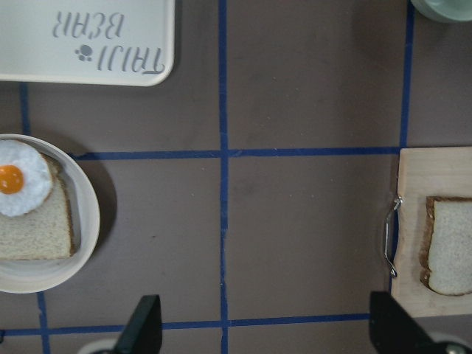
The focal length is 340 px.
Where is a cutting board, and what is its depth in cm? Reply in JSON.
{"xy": [430, 171], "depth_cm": 45.2}
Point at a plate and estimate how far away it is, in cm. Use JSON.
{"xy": [23, 276], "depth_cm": 44.3}
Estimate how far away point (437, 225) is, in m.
0.448
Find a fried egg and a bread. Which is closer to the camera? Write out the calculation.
Fried egg: pixel (25, 175), depth ~ 40.6 cm
Bread: pixel (446, 250), depth ~ 45.8 cm
Compare the depths: 40.6 < 45.8
Answer: fried egg
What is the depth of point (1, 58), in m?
0.408
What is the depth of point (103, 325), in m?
0.469
